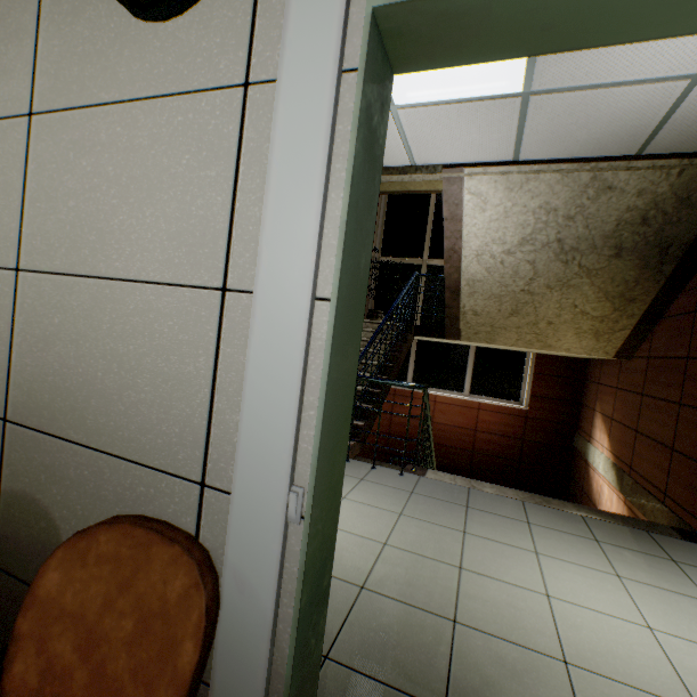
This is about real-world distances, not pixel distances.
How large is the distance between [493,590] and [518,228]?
364cm

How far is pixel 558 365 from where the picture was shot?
7.85 meters

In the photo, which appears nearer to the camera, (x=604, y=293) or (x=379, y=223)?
(x=604, y=293)

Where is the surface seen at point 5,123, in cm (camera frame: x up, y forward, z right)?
(73, 121, -112)

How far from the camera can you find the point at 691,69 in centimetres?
229

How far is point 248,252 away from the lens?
876 mm

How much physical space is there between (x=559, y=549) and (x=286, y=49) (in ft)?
10.9

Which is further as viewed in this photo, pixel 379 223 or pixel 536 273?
pixel 379 223

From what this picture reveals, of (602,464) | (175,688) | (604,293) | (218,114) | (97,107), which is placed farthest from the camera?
(602,464)

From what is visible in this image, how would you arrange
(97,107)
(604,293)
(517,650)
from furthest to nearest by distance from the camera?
1. (604,293)
2. (517,650)
3. (97,107)

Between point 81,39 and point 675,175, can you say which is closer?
point 81,39

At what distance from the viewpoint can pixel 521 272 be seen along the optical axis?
468cm

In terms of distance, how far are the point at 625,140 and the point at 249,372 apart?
3835 millimetres

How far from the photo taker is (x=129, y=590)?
2.41ft

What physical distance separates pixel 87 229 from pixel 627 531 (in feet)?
14.0

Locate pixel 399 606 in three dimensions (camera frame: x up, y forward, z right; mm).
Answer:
(-1362, 1901, 271)

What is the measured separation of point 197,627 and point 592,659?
202cm

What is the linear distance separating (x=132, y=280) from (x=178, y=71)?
1.81 feet

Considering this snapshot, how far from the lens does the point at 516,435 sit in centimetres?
810

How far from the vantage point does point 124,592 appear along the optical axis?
734 millimetres

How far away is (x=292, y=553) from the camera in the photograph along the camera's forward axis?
822 mm

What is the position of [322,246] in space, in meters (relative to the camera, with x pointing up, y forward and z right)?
(0.22, 0.81, -0.06)

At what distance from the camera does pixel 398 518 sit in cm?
287
